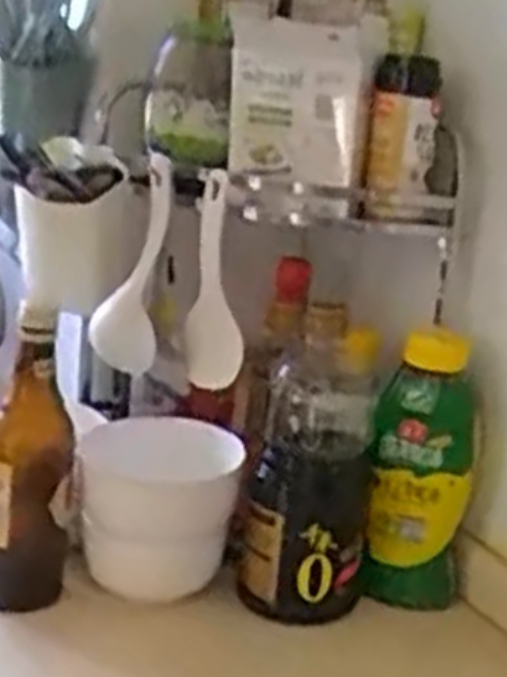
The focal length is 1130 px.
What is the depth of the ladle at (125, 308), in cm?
96.6
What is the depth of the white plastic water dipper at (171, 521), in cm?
98.7
